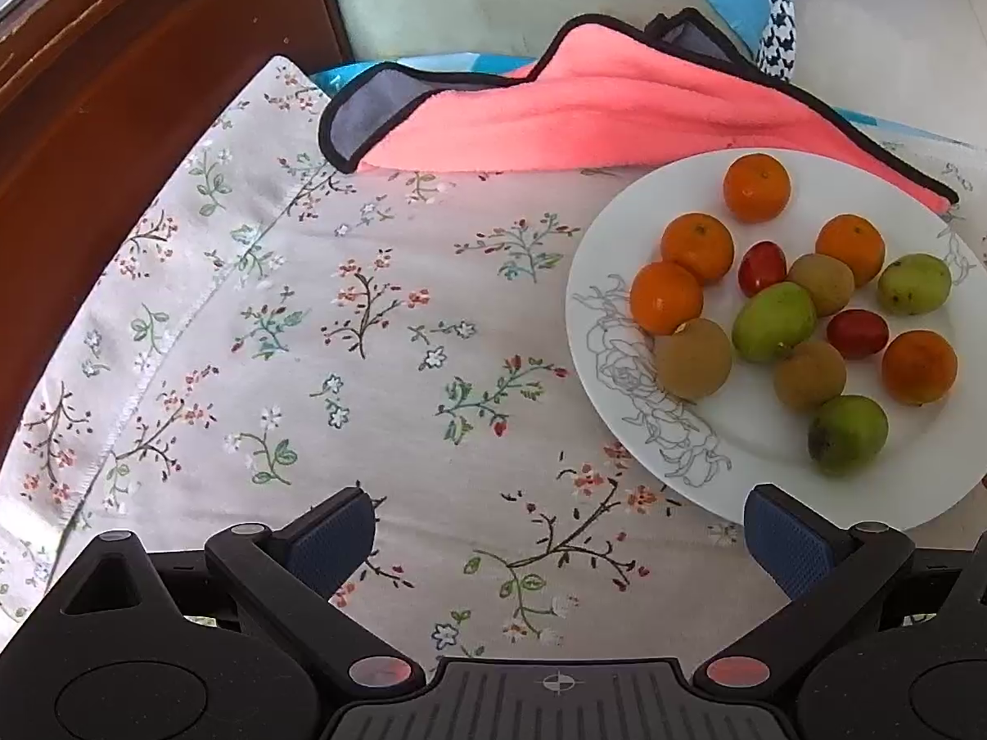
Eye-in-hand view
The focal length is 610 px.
[request] Quick check: is the green fruit at (780, 318) less than 1.2 cm wide? Reply YES or NO.
[reply] NO
[request] Toward the flowered cloth at (294, 332): must the pink towel at (607, 100) shift left or right in the frame?
[reply] Left
[request] To drag the flowered cloth at (294, 332) across to the white plate at (725, 444), does it go up or down in the image?
[reply] Down
